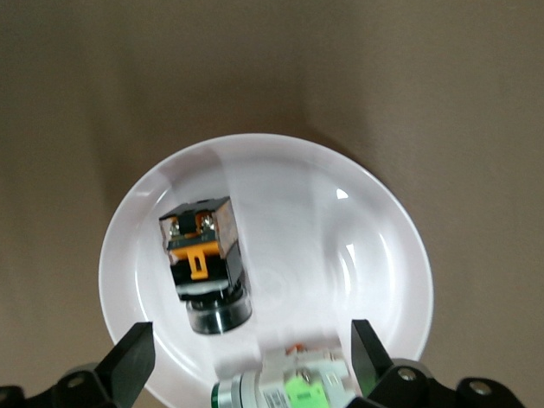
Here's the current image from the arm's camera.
What is the distance between the camera and the surface at x=15, y=23?
a. 0.180 m
b. 0.084 m
c. 0.384 m
Answer:
a.
How far into the scene is the surface at x=387, y=327, counting from the camera?
a. 0.129 m
b. 0.290 m
c. 0.193 m
d. 0.086 m
Answer:
c.
Is the surface at x=500, y=181 in excess of 0.4 m from the lens?
a. Yes
b. No
Answer:
b.
Which of these two is further from the camera: the surface at x=35, y=95, the surface at x=117, y=371?
a. the surface at x=117, y=371
b. the surface at x=35, y=95
Answer:
b.
please estimate depth for the surface at x=486, y=240
a. 0.182 m
b. 0.042 m
c. 0.020 m
d. 0.087 m
Answer:
a.
From this vantage point, how far off is the surface at x=144, y=117?
a. 0.110 m
b. 0.312 m
c. 0.185 m
Answer:
c.
